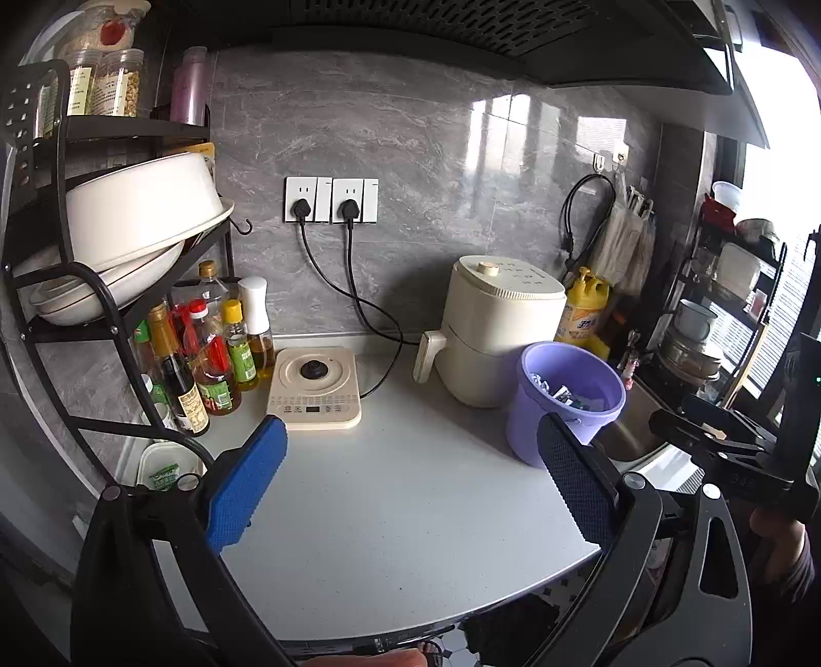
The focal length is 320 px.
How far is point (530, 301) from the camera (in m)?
0.488
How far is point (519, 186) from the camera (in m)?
0.623
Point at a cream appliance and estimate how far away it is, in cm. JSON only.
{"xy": [503, 304], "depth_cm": 48.9}
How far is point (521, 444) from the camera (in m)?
0.486
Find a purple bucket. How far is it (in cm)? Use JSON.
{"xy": [560, 364], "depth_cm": 54.5}
